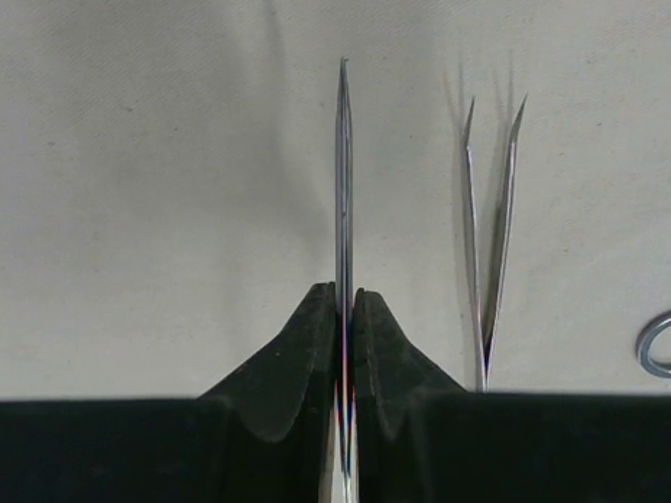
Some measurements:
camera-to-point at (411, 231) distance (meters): 0.164
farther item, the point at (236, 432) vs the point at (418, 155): point at (418, 155)
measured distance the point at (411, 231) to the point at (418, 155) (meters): 0.023
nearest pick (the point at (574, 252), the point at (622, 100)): point at (622, 100)
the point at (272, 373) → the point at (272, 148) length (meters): 0.070
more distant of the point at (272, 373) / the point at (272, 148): point at (272, 148)
